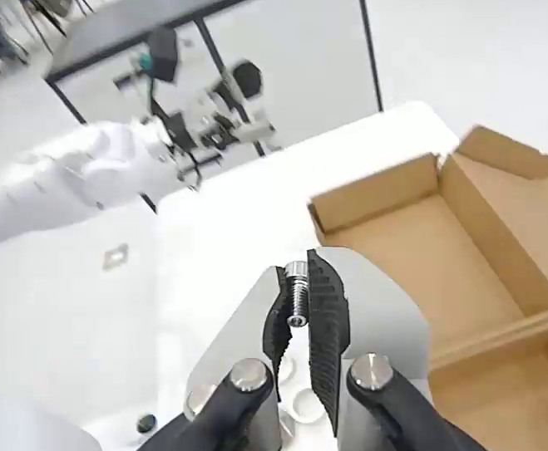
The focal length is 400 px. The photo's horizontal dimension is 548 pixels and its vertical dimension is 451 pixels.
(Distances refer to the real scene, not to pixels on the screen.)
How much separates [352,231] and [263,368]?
0.575 meters

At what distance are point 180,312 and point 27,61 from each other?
4679mm

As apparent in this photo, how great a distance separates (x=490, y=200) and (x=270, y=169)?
43.6 cm

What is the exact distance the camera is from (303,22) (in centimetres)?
99.3

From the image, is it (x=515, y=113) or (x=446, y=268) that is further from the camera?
(x=515, y=113)

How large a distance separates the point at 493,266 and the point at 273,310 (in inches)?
19.69

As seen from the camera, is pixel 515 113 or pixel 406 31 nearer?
pixel 515 113

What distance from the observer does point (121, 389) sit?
1365 mm

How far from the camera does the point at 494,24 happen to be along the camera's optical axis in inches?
86.94

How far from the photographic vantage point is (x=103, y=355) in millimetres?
1498

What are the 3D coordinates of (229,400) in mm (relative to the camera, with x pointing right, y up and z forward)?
(-10, -36, 81)

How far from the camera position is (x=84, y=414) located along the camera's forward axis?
4.444 feet

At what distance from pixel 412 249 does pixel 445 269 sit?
61 millimetres

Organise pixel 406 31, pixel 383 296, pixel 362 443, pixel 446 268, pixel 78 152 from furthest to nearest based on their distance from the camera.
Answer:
pixel 406 31
pixel 78 152
pixel 446 268
pixel 383 296
pixel 362 443

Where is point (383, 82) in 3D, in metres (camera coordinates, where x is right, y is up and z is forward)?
(0.570, 0.767, 2.188)

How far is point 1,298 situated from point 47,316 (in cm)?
36.5

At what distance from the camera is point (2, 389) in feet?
5.163

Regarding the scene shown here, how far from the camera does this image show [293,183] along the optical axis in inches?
30.41

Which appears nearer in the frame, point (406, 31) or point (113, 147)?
point (113, 147)

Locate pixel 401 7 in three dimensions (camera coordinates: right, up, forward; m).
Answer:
(0.819, 1.440, 2.704)

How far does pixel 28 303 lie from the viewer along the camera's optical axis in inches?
73.10

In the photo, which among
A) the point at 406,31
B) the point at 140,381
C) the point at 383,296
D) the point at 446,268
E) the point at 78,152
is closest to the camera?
the point at 383,296

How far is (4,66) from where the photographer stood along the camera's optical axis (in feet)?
14.702
